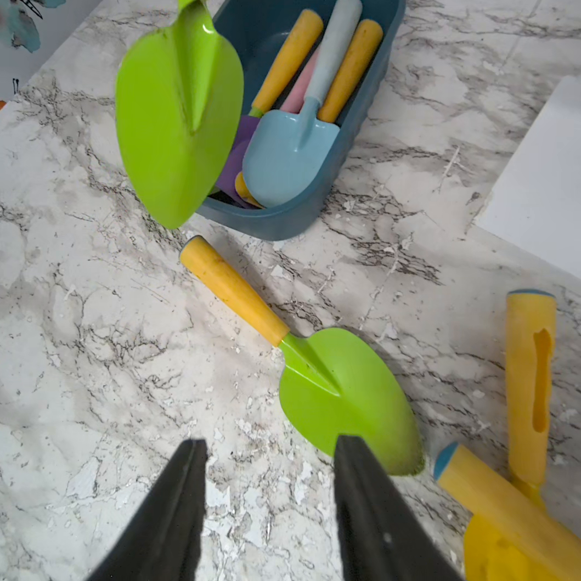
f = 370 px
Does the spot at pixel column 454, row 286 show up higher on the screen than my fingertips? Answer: Yes
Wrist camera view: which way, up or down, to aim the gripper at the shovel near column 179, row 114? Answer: Up
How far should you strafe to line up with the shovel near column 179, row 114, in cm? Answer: 4.2 cm to the left
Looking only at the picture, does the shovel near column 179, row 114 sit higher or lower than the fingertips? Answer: Higher
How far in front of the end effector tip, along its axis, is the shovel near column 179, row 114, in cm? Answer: 13.1 cm
